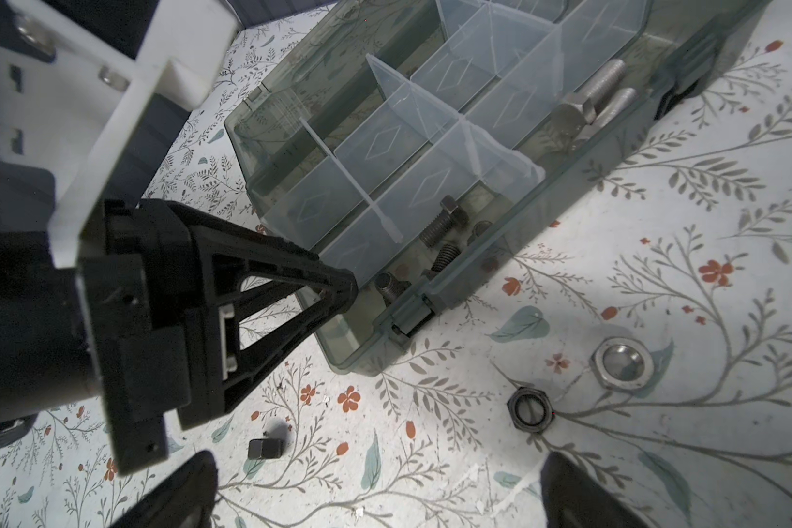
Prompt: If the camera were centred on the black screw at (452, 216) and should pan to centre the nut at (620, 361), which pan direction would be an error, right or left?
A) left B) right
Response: A

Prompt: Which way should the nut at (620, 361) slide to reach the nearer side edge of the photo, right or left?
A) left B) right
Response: B

